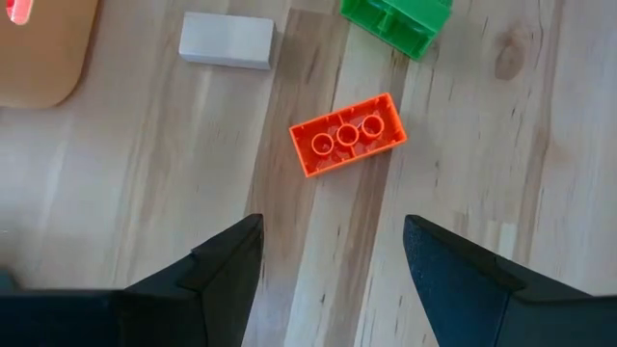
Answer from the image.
From pixel (60, 217), how far is pixel (273, 285), in cm? Answer: Straight line: 15.5 cm.
From pixel (168, 324), how far is pixel (238, 63), in cm? Answer: Straight line: 19.0 cm.
From pixel (547, 224), how far is pixel (592, 200), in cm? Answer: Straight line: 3.2 cm.
I want to know how far pixel (547, 224) is from the camera. (Unit: cm) Answer: Estimated at 19.6 cm.
